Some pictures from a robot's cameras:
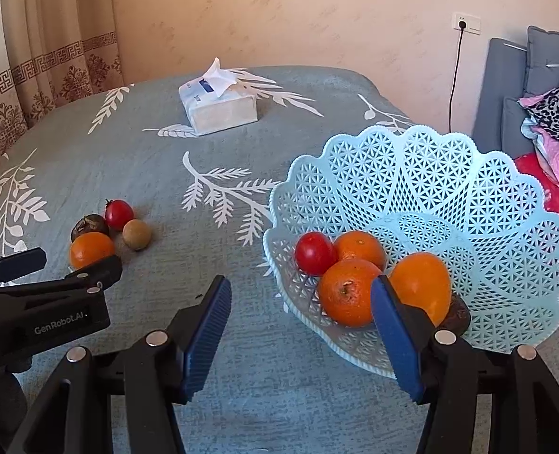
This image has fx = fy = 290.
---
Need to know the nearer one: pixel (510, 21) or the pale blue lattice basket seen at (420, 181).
the pale blue lattice basket seen at (420, 181)
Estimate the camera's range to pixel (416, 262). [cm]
14.0 cm
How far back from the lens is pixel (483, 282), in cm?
17.7 cm
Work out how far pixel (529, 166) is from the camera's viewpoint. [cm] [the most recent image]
93.6 cm
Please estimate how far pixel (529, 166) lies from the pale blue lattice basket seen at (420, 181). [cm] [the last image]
123.5 cm
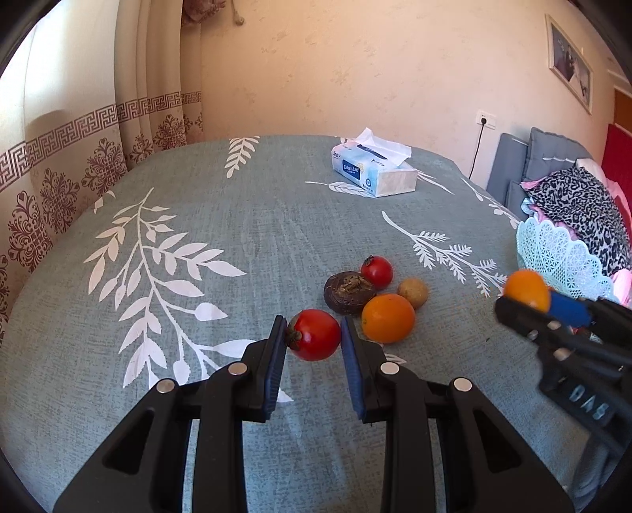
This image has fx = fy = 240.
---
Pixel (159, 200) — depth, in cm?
30.9 cm
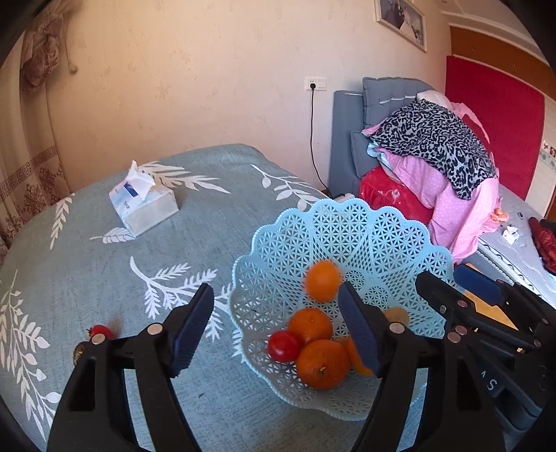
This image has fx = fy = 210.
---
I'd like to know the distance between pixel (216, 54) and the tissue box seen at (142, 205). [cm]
99.4 cm
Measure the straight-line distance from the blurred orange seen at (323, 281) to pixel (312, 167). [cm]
143.6 cm
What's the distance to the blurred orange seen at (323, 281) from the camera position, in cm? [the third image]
18.9 cm
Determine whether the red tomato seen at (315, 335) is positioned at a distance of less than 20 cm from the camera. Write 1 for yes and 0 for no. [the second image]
1
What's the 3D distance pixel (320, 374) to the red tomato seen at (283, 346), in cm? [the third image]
3.4 cm
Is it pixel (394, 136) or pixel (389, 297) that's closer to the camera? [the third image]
pixel (389, 297)
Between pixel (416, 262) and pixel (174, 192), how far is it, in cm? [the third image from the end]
24.0 cm
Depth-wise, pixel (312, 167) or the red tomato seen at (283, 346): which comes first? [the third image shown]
the red tomato seen at (283, 346)
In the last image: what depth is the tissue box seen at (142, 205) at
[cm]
27.3 cm
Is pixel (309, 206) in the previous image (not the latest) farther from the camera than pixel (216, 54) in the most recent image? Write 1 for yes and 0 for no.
0
